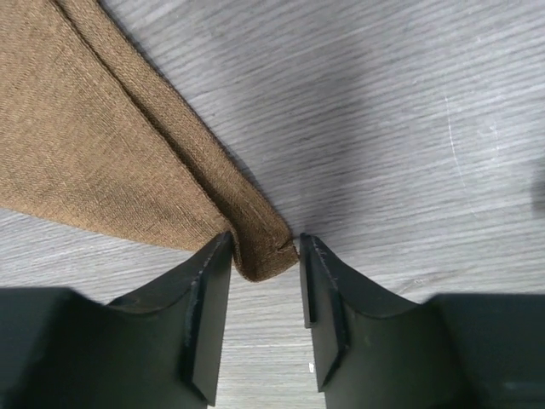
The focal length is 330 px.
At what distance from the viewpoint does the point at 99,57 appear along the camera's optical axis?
13.4 centimetres

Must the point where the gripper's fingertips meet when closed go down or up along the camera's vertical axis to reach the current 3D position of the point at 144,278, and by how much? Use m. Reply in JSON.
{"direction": "down", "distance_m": 0.025}

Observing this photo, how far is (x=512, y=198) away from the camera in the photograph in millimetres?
122

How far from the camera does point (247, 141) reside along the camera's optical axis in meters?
0.139

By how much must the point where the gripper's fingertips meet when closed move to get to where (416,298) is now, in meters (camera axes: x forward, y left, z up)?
(0.003, -0.069, -0.026)

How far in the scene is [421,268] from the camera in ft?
0.476

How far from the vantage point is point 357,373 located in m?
0.064

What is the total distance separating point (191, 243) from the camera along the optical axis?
15.9cm

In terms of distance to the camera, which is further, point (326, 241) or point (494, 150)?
point (326, 241)

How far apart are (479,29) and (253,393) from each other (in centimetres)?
22.6

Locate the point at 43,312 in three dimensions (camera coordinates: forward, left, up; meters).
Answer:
(0.033, 0.023, -0.011)

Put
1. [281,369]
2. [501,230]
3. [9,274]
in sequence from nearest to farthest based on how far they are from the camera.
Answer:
[501,230] → [281,369] → [9,274]

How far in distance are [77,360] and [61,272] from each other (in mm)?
206

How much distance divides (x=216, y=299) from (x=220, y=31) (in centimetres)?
9.5

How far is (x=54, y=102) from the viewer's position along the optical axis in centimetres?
14.9

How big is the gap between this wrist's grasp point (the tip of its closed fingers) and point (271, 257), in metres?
0.009

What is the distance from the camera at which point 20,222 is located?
0.650 ft

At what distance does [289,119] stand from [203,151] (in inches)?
1.54

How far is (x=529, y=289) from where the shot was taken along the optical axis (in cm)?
13.7

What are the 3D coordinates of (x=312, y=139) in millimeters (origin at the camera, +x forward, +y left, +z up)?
(131, -15, 25)

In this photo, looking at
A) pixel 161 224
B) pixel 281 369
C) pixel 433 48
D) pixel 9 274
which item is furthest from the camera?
pixel 9 274

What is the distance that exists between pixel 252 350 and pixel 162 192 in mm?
111

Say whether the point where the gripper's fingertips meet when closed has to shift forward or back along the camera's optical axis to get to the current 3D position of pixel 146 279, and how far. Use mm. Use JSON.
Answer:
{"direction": "forward", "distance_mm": 43}

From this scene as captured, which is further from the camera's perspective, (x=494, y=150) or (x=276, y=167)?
(x=276, y=167)

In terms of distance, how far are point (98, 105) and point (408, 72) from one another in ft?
0.408

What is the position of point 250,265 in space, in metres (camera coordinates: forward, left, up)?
(0.158, 0.011, -0.029)

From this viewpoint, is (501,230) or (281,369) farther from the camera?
(281,369)
